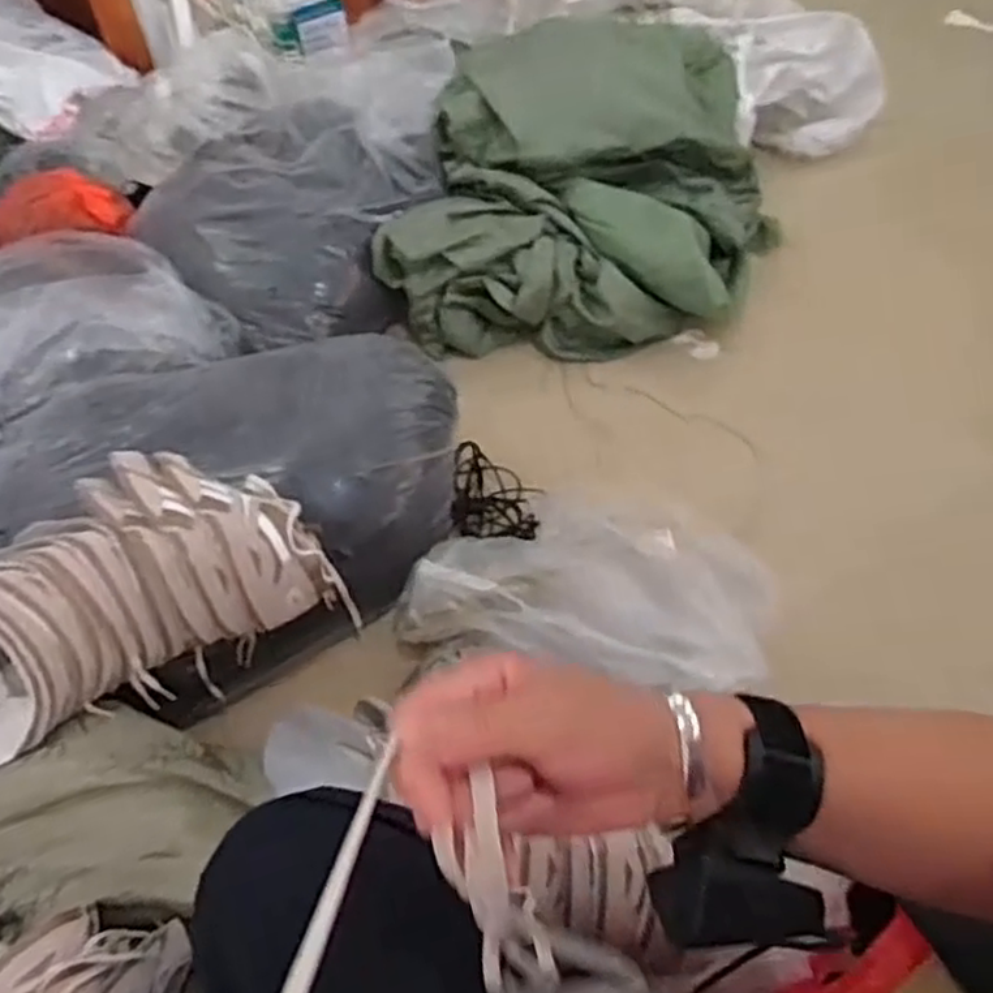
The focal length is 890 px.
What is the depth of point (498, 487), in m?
1.17
